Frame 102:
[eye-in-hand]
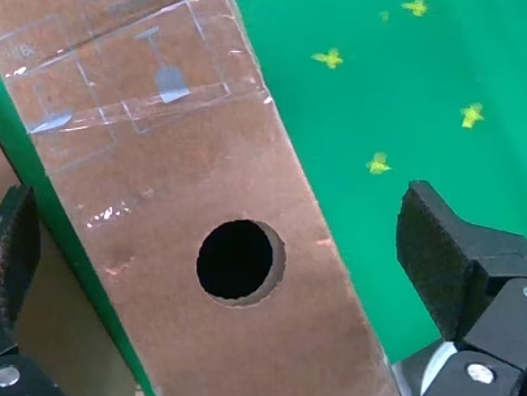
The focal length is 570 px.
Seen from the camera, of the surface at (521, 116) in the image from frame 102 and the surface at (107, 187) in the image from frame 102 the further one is the surface at (521, 116) in the image from frame 102.
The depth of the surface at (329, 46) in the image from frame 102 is 37.0 centimetres.
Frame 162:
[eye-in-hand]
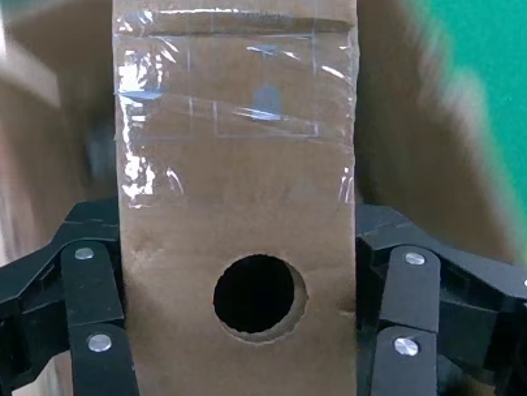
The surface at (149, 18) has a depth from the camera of 12.0 centimetres.
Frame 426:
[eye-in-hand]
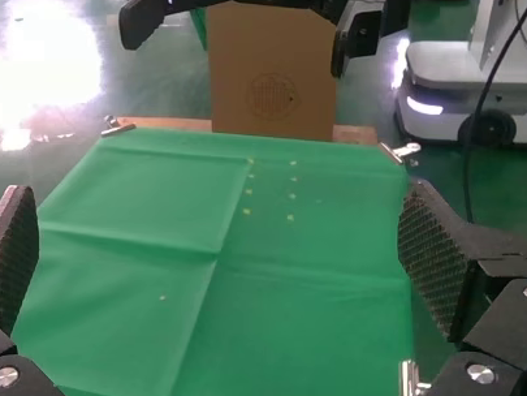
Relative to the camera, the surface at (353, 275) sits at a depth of 84.0 centimetres.
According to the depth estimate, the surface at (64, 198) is 88.6 centimetres from the camera.
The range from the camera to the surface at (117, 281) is 76.0 centimetres.
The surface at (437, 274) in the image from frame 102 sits 14.2 centimetres from the camera.
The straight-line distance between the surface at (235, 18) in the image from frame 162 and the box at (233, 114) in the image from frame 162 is 2.1 centimetres.
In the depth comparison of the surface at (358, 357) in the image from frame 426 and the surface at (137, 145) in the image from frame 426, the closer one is the surface at (358, 357) in the image from frame 426.
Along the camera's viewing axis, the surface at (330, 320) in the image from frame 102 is 14.4 centimetres out.
